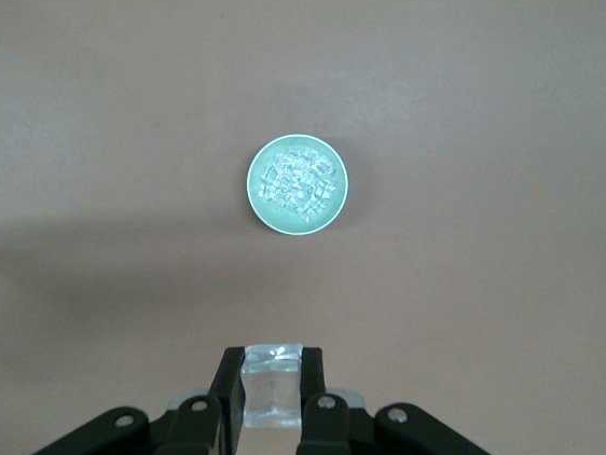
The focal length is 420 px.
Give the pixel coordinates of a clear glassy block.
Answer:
[272,378]

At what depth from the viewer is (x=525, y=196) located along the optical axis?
614 mm

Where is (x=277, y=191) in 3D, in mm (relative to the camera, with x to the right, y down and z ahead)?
(-36, -51, 583)

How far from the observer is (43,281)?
631mm

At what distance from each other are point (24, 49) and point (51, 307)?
14.95 inches

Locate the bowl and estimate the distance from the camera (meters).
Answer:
[259, 205], 0.575 meters

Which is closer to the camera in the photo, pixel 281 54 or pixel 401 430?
pixel 401 430

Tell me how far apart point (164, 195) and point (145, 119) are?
0.112m

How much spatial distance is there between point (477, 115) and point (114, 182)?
53.2 cm

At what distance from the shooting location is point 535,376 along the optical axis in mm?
669

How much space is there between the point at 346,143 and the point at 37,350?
0.578m

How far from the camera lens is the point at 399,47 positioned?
573 mm

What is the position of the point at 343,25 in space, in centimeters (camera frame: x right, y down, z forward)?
(5.6, -27.9, 56.7)

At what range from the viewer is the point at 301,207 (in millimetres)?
590

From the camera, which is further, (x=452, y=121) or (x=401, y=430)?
(x=452, y=121)

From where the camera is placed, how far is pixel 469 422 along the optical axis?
2.243 feet

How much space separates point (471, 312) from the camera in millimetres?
647

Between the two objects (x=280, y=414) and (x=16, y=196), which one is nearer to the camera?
(x=280, y=414)

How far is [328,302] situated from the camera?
641 millimetres
